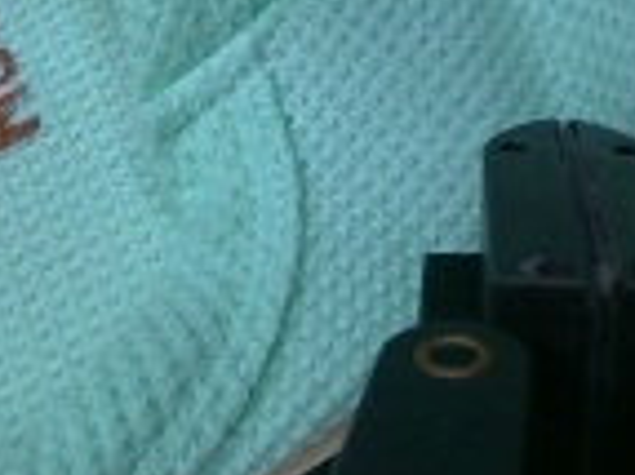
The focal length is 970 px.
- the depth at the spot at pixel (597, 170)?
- 8.6 cm.
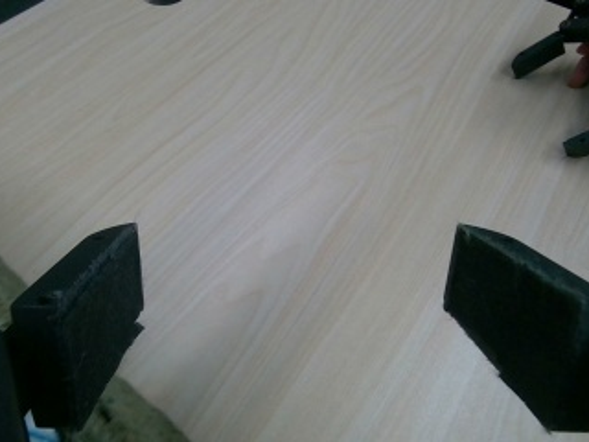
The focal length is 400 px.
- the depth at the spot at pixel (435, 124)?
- 34.3 cm.
